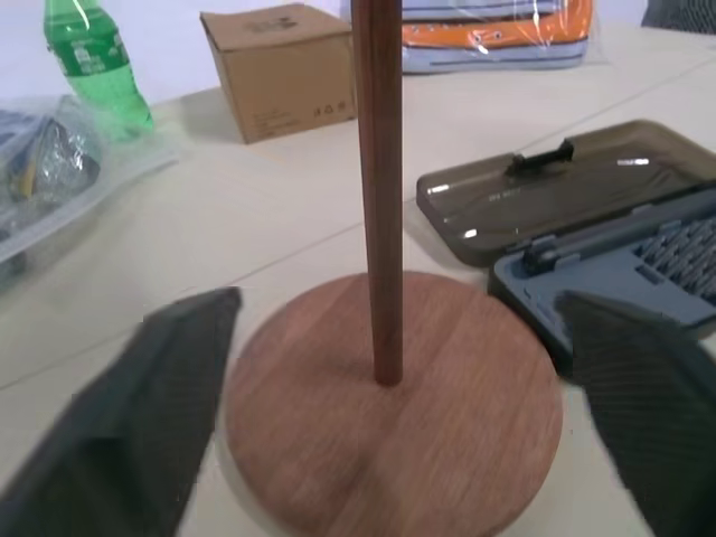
Give the pixel coordinates of any lid.
Answer:
[564, 184]
How far is the point at [471, 344] from where the picture was taken? In centimetres, please.
Answer:
19.9 cm
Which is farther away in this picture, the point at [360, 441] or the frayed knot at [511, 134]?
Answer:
I don't see any frayed knot in this image.
For my depth test, please say which of the point at [252, 435] and the point at [333, 28] is the farther object.
Answer:
the point at [333, 28]
